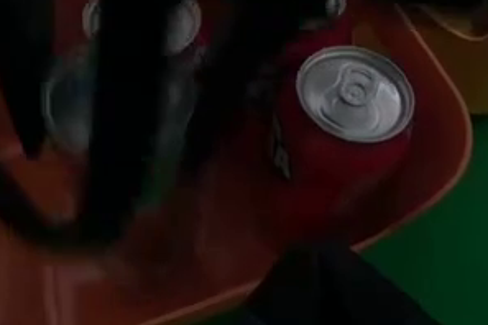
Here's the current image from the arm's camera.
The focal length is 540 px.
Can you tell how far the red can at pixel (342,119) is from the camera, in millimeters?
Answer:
235 millimeters.
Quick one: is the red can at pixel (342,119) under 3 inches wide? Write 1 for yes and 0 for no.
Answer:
1
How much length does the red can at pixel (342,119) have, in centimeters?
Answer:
9.2 centimeters.
